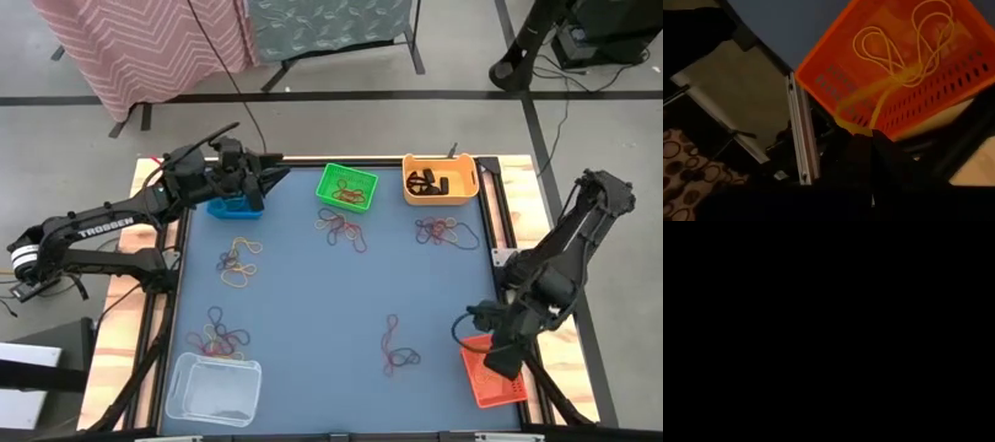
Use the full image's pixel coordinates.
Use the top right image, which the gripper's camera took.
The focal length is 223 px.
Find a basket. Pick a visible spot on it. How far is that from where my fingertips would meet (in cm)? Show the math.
Where the fingertips would meet: at (870, 136), depth ≈ 10.9 cm
Basket: at (970, 38), depth ≈ 19.8 cm
Forward = object depth − fingertip depth = 19.8 − 10.9 = 8.9 cm
Right of the fingertips ≈ 9.9 cm
Down from the fingertips ≈ -7.4 cm
Straight-line distance = √(forward² + right² + down²) = √(8.9² + 9.9² + (-7.4)²) = 15.2 cm
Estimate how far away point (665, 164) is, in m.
1.411
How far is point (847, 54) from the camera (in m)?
0.247
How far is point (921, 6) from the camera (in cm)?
19.8
